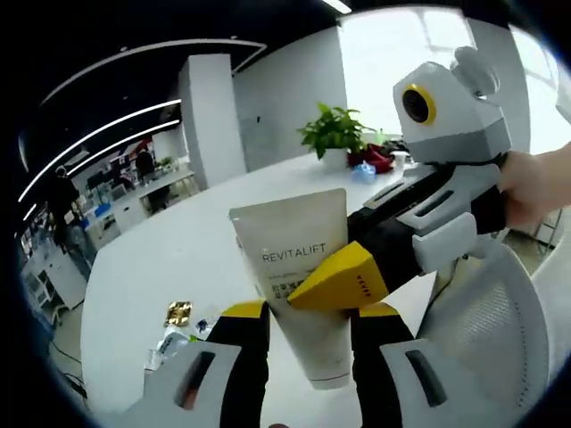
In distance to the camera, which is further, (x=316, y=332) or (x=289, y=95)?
(x=289, y=95)

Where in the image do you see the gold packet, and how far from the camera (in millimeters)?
(178, 313), 277 millimeters

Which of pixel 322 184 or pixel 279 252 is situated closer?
pixel 279 252

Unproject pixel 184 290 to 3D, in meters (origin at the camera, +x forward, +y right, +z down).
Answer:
(0.336, -0.264, 0.157)

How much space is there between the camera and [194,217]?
0.691 metres

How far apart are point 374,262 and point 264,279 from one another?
0.057 metres

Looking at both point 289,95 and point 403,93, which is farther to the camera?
point 289,95

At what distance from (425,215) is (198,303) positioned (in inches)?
15.26

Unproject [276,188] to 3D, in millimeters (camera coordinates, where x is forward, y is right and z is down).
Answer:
(846, -125, -140)

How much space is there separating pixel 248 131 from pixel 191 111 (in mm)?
1279

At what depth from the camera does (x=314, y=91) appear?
212.5cm

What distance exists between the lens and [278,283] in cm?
9.6

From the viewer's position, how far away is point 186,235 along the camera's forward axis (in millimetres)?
556

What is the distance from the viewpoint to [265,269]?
9.5cm

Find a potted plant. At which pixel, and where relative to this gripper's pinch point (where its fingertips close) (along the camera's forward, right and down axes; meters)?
(332,134), offset (0.705, 0.139, -0.457)

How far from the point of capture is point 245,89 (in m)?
2.734

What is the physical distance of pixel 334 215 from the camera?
8.8 cm

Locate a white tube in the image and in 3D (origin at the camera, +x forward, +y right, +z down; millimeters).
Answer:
(299, 267), at (94, -2, 25)

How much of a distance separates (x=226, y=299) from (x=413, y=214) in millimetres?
346

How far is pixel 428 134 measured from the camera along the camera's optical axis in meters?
0.092
